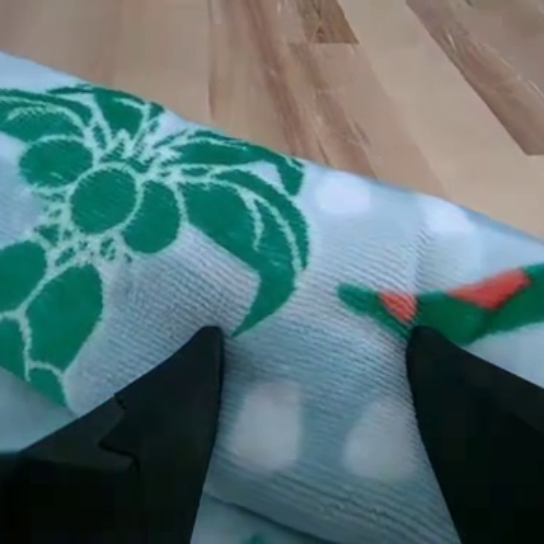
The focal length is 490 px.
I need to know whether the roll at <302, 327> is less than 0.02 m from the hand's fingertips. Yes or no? Yes.
